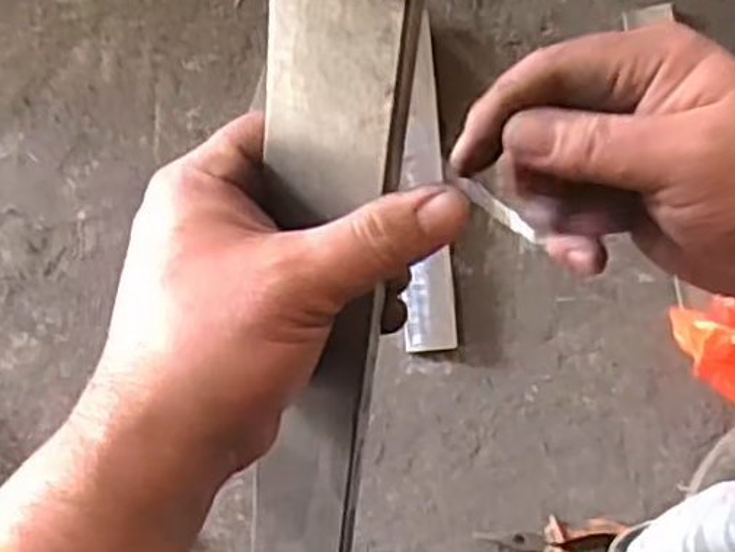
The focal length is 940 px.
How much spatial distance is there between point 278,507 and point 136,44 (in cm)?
66.5

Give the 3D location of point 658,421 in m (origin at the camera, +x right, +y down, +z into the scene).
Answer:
(0.271, 0.136, 0.868)

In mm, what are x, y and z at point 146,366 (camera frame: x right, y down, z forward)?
(-70, 29, 295)

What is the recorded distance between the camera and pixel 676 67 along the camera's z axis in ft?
1.09

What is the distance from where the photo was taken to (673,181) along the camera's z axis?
1.038ft

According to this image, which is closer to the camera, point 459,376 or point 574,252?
point 574,252

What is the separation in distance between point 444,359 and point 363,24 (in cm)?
63.1

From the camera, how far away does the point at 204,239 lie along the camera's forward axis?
0.30m

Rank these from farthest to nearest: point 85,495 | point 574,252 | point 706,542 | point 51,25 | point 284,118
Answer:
1. point 51,25
2. point 706,542
3. point 574,252
4. point 284,118
5. point 85,495

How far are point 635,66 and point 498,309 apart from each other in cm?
57.2

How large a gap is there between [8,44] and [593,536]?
0.75m

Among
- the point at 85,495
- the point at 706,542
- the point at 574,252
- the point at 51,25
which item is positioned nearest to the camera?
the point at 85,495

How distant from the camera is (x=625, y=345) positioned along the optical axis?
88.2cm

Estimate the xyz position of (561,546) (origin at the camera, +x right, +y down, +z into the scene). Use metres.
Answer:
(0.174, 0.243, 0.835)

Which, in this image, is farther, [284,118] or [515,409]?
[515,409]

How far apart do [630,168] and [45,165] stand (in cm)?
73.7

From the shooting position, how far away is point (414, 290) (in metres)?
0.90

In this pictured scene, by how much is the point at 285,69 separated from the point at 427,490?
62.8 centimetres

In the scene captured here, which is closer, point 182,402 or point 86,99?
point 182,402

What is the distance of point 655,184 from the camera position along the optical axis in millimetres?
320

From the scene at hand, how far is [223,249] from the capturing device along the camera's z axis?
302 mm

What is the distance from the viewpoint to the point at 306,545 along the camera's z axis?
0.42 meters

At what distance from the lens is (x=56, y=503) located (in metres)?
0.28
